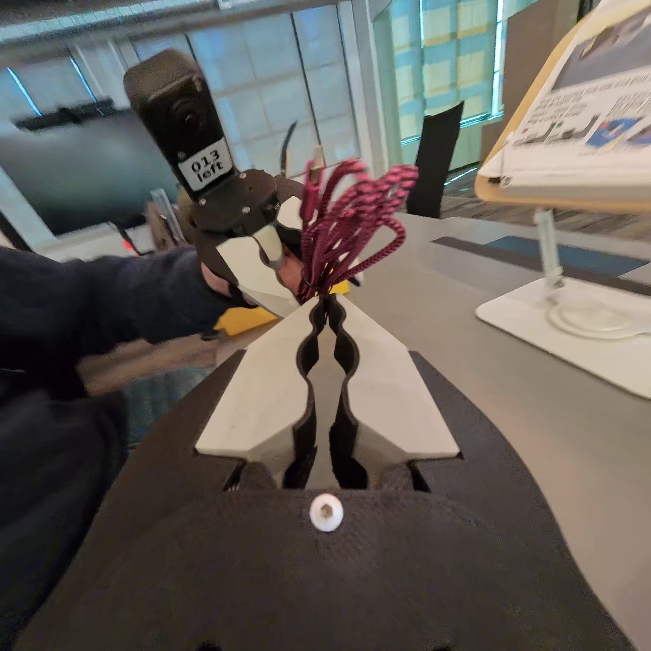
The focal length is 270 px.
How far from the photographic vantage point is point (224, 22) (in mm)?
3766

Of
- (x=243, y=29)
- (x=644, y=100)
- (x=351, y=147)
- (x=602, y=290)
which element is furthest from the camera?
(x=351, y=147)

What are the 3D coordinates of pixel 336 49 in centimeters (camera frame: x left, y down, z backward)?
(-16.6, -428.3, -424.1)

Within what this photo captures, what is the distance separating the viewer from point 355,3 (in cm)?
395.9

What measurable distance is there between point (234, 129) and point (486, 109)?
175.08 inches

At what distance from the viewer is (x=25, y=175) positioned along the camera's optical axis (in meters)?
2.740

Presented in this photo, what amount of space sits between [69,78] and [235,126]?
79.23 inches

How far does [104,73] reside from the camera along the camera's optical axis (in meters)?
3.397

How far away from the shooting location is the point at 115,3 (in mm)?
2923

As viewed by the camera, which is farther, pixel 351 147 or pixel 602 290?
pixel 351 147

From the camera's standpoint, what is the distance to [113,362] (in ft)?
6.953

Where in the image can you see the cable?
(352, 218)

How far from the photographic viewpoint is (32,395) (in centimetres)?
28.3

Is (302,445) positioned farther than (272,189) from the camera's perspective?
No

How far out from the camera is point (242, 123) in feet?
14.144

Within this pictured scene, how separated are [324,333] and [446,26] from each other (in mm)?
6440

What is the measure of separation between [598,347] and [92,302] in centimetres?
61.5

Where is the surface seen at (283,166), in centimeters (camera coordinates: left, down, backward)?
(35.0, -131.8, -226.1)
